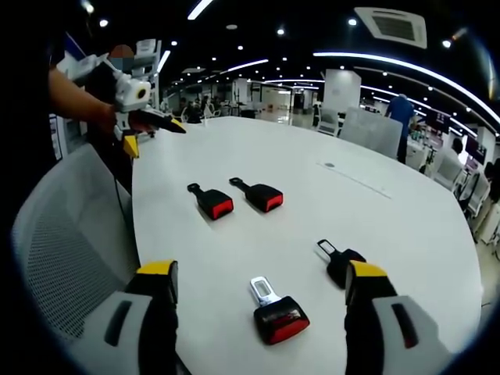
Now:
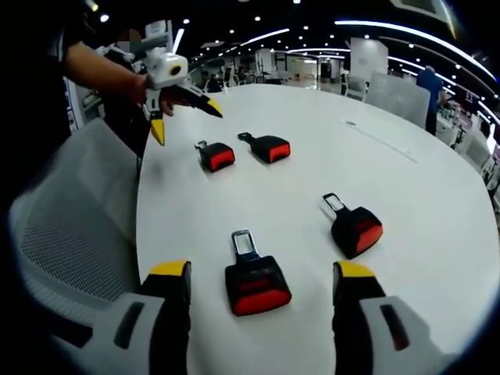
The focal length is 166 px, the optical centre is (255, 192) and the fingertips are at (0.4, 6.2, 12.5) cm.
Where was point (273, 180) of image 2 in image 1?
[271, 230]
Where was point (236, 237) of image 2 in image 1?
[254, 284]
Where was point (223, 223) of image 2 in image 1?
[236, 271]
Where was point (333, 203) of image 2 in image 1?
[326, 248]
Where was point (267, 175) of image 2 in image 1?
[265, 224]
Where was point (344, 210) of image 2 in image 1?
[335, 253]
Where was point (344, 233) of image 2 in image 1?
[339, 272]
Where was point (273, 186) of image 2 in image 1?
[272, 235]
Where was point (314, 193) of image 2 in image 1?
[308, 239]
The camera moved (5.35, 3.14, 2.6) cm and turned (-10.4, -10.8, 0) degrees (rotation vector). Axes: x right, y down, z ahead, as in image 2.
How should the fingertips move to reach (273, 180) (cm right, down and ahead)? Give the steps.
Match in image 1: (271, 230)
Lens distortion: small
Corrected for the turn = (271, 230) rotated by (10.4, 10.8, 0) degrees = (303, 200)
Shift in x = 303 - 273 = 30 px
Pixels from centre = 303 - 255 = 48 px
Depth = (focal length * move right - pixels from centre * move ahead) / shift = (166 * 5.35 - 48 * 2.6) / 30 = (888.1 - 124.8) / 30 = 763.3 / 30 = 25.4 cm
Right of the camera = (x - centre x) * depth / focal length = (273 - 255) * 25.4 / 166 = 2.8 cm
Down from the camera = (y - centre y) * depth / focal length = (180 - 192) * 25.4 / 166 = -1.8 cm
Offset = (right, down, depth) - fingertips = (2.8, -1.8, 25.4) - (0.4, 6.2, 12.5) = (2.4, -8.0, 12.9) cm
Between the fingers? no
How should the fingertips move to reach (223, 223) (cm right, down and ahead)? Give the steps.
Match in image 1: (236, 271)
Lens distortion: small
Corrected for the turn = (236, 271) rotated by (10.4, 10.8, 0) degrees = (268, 236)
Shift in x = 268 - 223 = 45 px
Pixels from centre = 268 - 255 = 13 px
Depth = (focal length * move right - pixels from centre * move ahead) / shift = (166 * 5.35 - 13 * 2.6) / 45 = (888.1 - 33.8) / 45 = 854.3 / 45 = 19.0 cm
Right of the camera = (x - centre x) * depth / focal length = (223 - 255) * 19.0 / 166 = -3.7 cm
Down from the camera = (y - centre y) * depth / focal length = (223 - 192) * 19.0 / 166 = 3.5 cm
Offset = (right, down, depth) - fingertips = (-3.7, 3.5, 19.0) - (0.4, 6.2, 12.5) = (-4.1, -2.7, 6.5) cm
Between the fingers? no
